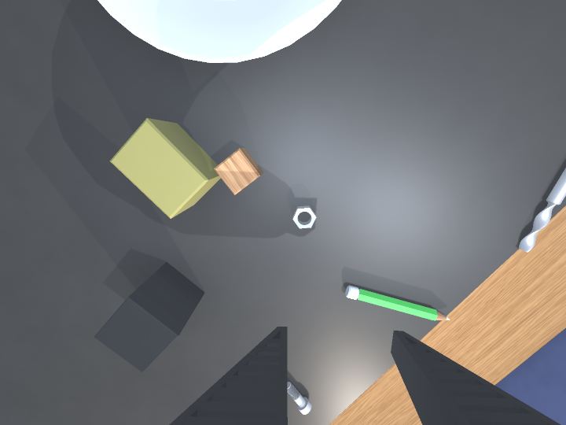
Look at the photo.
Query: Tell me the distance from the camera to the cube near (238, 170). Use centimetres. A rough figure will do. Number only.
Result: 19
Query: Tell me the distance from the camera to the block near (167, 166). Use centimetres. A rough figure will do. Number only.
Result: 17
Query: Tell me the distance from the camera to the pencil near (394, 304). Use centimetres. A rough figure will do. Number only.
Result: 23
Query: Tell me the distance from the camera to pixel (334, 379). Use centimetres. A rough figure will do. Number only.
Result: 26
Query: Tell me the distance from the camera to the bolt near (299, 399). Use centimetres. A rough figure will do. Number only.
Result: 26
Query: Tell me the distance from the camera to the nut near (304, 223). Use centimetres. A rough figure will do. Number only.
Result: 22
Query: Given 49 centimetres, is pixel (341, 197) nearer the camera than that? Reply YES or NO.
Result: YES.
